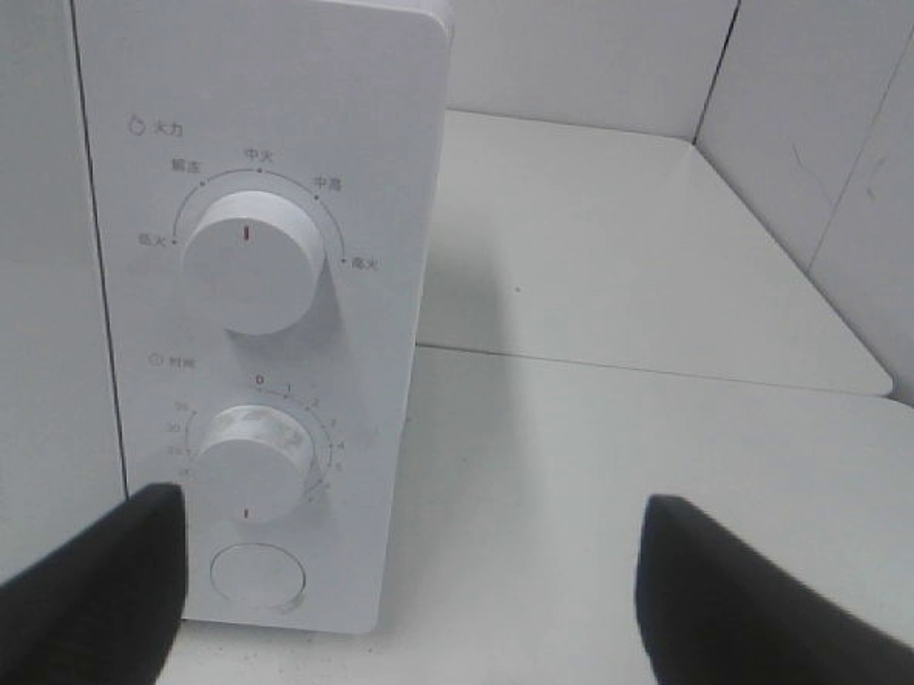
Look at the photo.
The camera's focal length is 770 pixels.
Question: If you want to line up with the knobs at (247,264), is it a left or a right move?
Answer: Left, I think.

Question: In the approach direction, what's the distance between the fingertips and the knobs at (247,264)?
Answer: Close to 0.099m.

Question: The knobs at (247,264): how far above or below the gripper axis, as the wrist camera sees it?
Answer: Just 0.018m up.

